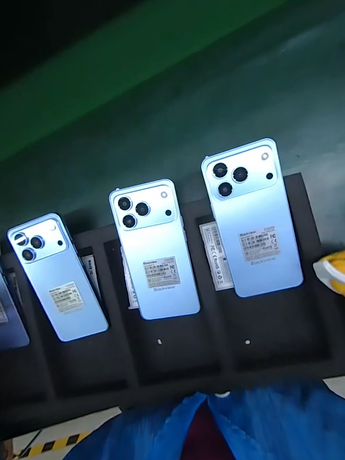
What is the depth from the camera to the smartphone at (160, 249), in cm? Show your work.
Opposite edges: (139, 184), (172, 317)
True size parallel to the image plane ~ 16.1 cm
Size in pixels = sqrt((172 - 139)**2 + (317 - 184)**2) = 137 px
Focal length ~ 220 px
Distance from the camera = focal length * true size / size in pixels = 220 * 16.1 / 137 = 25.9 cm
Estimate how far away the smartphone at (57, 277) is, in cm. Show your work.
Opposite edges: (30, 221), (87, 336)
True size parallel to the image plane ~ 16.3 cm
Size in pixels = sqrt((87 - 30)**2 + (336 - 221)**2) = 128 px
Distance from the camera = focal length * true size / size in pixels = 220 * 16.3 / 128 = 28.0 cm
